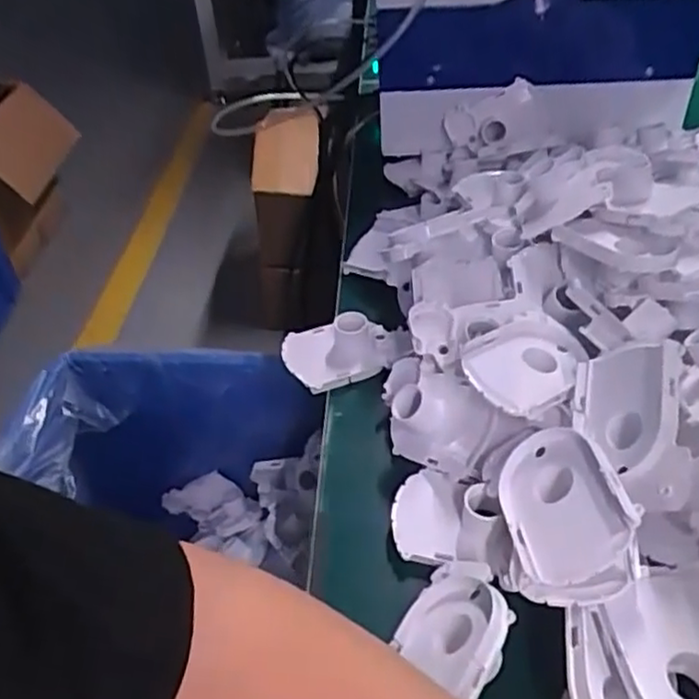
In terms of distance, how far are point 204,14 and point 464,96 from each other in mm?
1756

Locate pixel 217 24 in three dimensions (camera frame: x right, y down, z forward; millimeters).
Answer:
(-420, -1035, 2199)

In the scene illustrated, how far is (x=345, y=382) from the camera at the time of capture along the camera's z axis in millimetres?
536

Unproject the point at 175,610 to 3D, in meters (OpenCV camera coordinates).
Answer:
(-0.067, 0.100, 0.265)

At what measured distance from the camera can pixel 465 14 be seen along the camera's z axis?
658 millimetres

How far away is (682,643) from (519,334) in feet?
0.683

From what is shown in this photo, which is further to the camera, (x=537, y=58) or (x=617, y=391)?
(x=537, y=58)

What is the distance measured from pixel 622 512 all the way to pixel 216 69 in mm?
2328

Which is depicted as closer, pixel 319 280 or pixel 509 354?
pixel 509 354

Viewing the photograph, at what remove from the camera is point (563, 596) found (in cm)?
34.8

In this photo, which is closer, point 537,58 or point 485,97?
point 485,97

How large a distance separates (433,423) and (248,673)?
219 mm

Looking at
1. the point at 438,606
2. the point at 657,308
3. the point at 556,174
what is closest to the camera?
the point at 438,606

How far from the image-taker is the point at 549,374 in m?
0.451

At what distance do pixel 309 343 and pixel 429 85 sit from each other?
0.311 meters

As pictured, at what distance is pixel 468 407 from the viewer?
0.448 metres

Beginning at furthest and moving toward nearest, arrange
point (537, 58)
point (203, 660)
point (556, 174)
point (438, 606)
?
point (537, 58) → point (556, 174) → point (438, 606) → point (203, 660)

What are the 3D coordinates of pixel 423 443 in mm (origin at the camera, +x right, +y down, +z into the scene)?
(50, 63, 464)

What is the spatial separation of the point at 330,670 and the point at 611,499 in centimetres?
16.4

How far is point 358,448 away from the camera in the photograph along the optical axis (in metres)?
0.500

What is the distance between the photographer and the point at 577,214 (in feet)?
1.676

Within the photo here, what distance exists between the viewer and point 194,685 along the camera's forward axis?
0.288 m

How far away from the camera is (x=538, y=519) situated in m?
0.379
